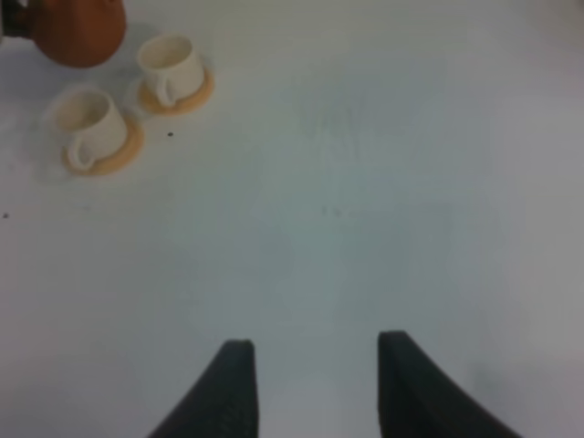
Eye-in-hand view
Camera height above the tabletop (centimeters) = 36.2
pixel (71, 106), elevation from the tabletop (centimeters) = 3.7
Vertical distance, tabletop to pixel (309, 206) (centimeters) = 0.0
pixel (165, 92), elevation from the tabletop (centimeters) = 2.7
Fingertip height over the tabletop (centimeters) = 24.9
